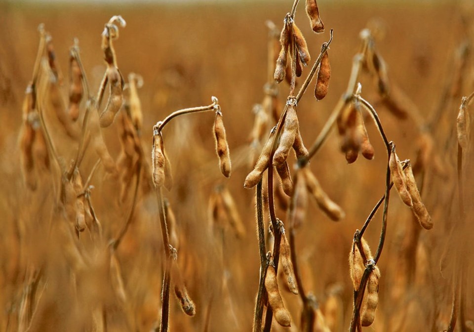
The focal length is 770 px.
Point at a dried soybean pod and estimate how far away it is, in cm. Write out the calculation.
Position in the image: (99, 141)
Edge pixels: (89, 103), (112, 174)
Size in pixels = sqrt((112 - 89)**2 + (174 - 103)**2) = 75 px
Real size ~ 4.9 cm
Distance = focal length * real size / size in pixels = 770 * 4.9 / 75 = 50.3 cm
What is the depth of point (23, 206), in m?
0.58
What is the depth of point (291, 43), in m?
0.42
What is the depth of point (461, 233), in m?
0.44
